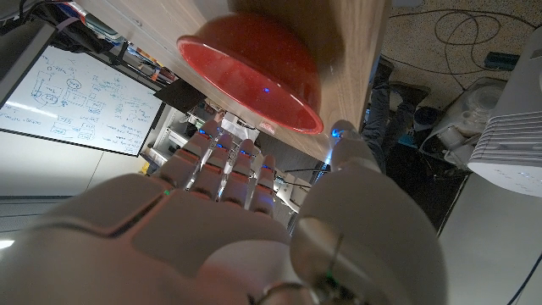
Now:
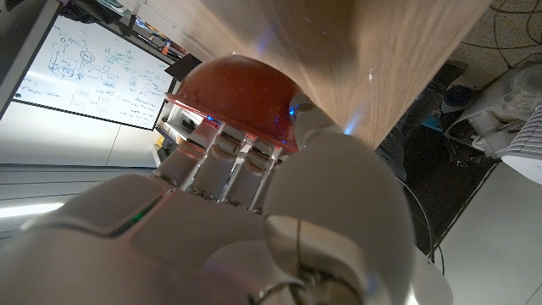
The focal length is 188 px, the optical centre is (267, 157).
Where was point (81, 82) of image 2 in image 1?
[65, 109]
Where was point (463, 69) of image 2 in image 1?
[427, 91]
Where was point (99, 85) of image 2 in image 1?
[84, 111]
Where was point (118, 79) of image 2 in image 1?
[105, 106]
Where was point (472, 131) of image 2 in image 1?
[442, 146]
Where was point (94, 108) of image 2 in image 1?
[76, 135]
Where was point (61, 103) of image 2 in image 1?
[41, 130]
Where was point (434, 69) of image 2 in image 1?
[370, 50]
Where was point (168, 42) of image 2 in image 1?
[158, 69]
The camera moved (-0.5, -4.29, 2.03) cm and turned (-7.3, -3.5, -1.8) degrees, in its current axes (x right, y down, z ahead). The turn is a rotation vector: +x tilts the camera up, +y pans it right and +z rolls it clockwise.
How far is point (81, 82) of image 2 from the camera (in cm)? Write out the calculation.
In image 1: (65, 109)
Lens distortion: small, but non-square pixels can throw off triangulation
Estimated depth ≈ 164.4 cm
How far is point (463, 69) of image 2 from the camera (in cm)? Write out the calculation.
In image 1: (427, 91)
Lens distortion: small, but non-square pixels can throw off triangulation
Estimated depth ≈ 129.5 cm
